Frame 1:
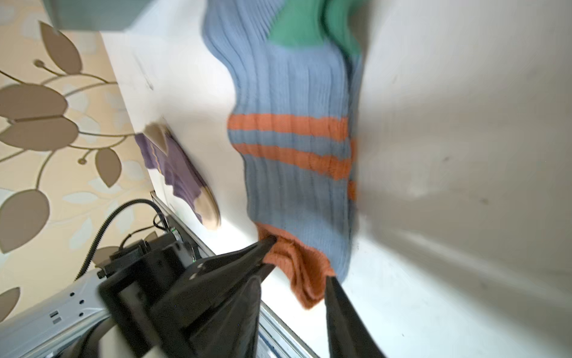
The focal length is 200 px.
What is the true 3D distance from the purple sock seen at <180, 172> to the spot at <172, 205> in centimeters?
23.0

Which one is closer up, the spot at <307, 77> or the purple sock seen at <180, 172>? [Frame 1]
spot at <307, 77>

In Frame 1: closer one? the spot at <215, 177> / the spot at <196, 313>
spot at <196, 313>

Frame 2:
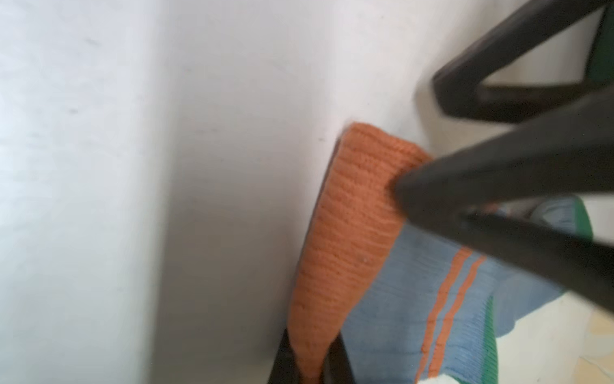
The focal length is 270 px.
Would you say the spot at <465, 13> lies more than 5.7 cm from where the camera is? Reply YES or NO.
YES

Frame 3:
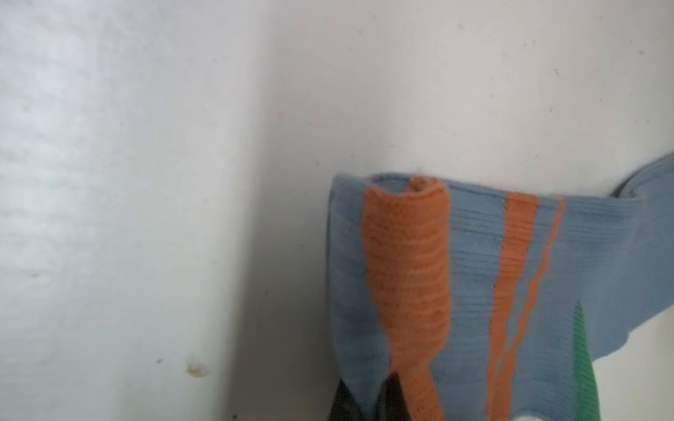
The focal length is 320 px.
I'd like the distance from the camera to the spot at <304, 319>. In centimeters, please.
9.5

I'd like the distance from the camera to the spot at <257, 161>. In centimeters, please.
8.2

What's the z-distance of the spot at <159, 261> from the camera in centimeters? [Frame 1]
16.5

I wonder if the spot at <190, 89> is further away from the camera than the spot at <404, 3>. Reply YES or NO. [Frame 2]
NO

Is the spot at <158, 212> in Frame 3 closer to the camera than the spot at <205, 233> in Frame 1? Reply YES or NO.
YES

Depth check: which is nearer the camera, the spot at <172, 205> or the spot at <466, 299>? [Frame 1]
spot at <466, 299>

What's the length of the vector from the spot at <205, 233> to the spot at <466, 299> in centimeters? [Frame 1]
34.8

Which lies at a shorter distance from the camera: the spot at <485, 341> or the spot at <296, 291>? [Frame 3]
spot at <296, 291>

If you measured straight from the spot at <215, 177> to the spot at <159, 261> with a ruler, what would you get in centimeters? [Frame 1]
10.1

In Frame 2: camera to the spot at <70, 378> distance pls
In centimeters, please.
6.5

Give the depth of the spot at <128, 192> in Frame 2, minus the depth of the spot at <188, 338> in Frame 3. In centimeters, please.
-2.2

